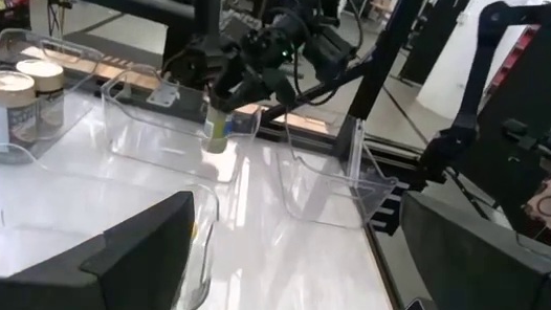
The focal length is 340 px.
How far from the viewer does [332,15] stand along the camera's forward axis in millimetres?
530

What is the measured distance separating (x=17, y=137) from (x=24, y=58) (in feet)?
1.200

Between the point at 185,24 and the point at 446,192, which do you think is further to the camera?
the point at 446,192

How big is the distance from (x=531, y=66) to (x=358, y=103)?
2.526 meters

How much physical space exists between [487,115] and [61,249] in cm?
321.9

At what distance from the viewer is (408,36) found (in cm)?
65.4

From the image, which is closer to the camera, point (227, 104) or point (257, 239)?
point (257, 239)

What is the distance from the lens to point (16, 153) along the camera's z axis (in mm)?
468

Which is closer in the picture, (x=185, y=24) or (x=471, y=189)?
(x=185, y=24)

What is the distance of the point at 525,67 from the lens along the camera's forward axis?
2.560 m

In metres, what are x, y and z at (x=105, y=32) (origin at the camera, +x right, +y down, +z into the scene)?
(-1.735, -1.243, 3.362)

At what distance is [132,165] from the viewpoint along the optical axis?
1.800ft

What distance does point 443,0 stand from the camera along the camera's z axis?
4.749 metres

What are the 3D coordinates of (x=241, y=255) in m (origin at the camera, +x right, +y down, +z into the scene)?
(-0.047, 0.137, 0.467)

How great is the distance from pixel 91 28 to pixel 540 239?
13.734 feet

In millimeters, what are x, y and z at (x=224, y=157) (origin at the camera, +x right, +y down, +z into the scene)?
(-98, 5, 650)

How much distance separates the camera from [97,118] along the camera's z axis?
2.059 feet

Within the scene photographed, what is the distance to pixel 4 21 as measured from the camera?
2443 millimetres

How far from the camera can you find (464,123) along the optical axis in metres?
0.759

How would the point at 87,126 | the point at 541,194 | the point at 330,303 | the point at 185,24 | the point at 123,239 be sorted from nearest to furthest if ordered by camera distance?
1. the point at 123,239
2. the point at 330,303
3. the point at 87,126
4. the point at 185,24
5. the point at 541,194

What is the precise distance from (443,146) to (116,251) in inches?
33.78

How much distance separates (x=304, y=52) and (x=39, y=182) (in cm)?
43.7

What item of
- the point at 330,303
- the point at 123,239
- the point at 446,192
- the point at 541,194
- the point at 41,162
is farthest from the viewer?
the point at 446,192
